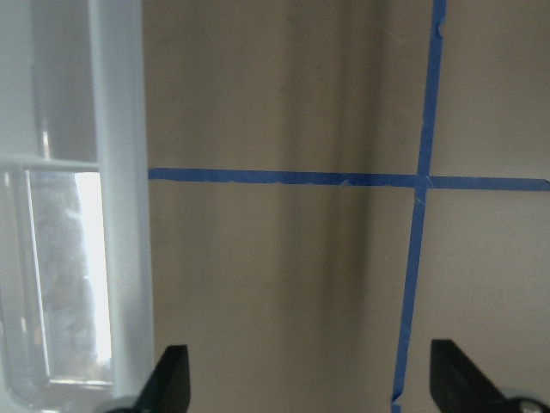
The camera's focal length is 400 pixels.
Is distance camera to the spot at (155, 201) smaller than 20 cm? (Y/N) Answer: N
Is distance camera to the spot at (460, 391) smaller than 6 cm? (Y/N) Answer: N
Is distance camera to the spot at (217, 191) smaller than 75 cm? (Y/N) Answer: Y
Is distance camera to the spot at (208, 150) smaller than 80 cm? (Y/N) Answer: Y
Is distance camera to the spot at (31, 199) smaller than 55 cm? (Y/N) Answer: Y
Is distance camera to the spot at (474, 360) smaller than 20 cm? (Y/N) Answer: N
